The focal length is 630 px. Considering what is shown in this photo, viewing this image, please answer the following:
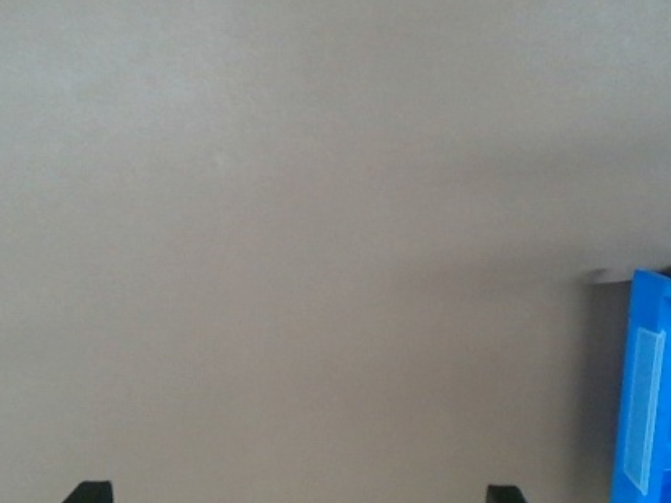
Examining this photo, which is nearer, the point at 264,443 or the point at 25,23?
the point at 25,23

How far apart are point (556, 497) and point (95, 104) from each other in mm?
579

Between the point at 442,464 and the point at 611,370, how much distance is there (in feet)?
0.617

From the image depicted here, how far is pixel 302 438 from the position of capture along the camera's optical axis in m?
0.617

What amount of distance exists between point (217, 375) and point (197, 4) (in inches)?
13.15

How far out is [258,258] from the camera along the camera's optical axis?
58.4cm

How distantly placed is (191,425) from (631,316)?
42.9 cm

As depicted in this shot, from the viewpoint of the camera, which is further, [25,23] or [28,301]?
[28,301]

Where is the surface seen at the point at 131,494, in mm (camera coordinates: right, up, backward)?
(-210, -249, -634)

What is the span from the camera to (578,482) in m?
0.619

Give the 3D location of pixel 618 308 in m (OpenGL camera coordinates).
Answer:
(0.264, -0.053, -0.584)

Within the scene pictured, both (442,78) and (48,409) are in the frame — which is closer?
(442,78)

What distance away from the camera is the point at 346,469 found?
62.3cm

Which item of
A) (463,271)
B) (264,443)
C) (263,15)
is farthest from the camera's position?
(264,443)

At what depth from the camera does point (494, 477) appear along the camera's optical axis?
0.620m

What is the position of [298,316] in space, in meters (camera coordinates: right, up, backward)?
(-0.034, -0.062, -0.593)

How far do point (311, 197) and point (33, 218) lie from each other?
257 millimetres

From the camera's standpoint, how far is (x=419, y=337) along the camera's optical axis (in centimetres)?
59.4

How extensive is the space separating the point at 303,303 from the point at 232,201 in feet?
0.377

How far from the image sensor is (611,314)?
1.918ft

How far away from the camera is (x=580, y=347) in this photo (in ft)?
1.942

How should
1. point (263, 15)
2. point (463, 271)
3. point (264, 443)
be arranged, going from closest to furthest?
point (263, 15)
point (463, 271)
point (264, 443)

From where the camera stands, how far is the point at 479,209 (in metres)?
0.570
